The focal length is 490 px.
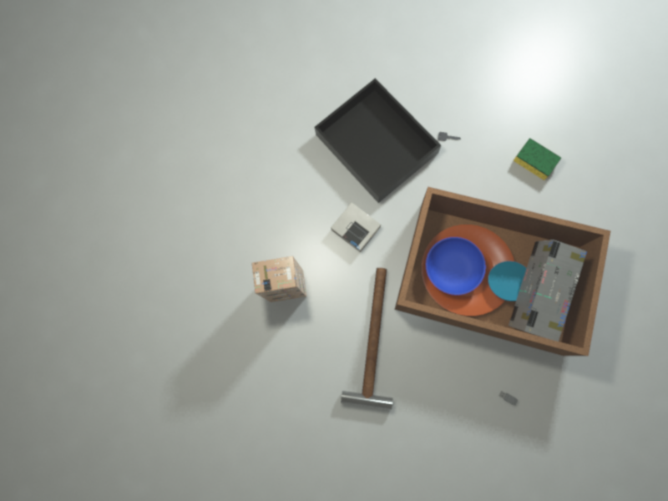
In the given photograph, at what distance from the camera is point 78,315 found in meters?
1.161

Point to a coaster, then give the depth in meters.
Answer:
(507,280), 1.083 meters

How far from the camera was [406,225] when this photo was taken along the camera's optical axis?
1.155 m

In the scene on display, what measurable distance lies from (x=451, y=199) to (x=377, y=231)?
19.5 cm

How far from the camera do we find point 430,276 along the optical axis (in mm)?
1091

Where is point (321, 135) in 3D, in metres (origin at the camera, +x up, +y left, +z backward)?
(0.275, 0.031, -1.176)

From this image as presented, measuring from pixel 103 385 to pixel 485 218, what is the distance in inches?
37.19

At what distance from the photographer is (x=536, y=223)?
1045 mm

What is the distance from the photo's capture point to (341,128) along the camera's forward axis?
47.82 inches

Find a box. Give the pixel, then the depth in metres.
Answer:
(279,279), 0.979 metres

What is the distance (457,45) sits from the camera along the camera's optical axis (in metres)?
1.245

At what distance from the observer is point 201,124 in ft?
4.083

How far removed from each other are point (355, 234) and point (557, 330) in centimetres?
46.8

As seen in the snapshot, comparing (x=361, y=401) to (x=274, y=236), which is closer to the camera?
(x=361, y=401)

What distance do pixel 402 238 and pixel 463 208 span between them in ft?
0.512

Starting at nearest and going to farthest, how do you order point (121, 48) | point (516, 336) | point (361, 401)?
1. point (516, 336)
2. point (361, 401)
3. point (121, 48)

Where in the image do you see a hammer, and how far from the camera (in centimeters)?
(371, 353), 107.4 centimeters

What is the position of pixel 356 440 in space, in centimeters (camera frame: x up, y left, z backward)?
(-41.0, -5.0, -106.2)

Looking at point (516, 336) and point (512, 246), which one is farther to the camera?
point (512, 246)

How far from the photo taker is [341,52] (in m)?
1.262
